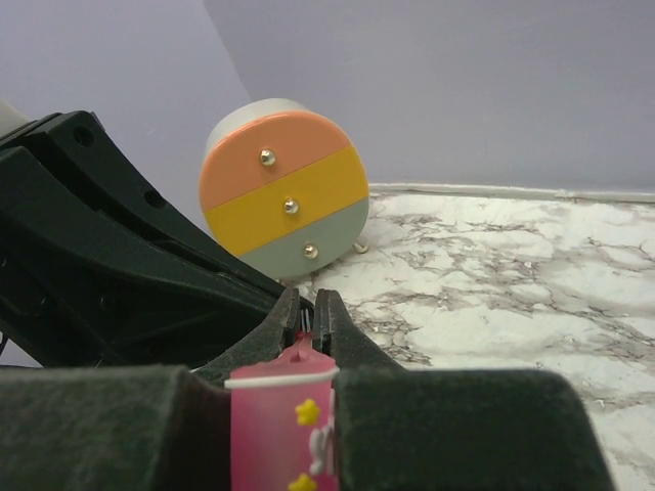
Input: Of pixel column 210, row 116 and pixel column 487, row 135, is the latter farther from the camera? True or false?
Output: false
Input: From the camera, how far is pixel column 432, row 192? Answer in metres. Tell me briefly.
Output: Somewhere near 0.726 m.
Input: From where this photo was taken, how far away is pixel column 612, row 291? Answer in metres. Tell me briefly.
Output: 0.424 m.
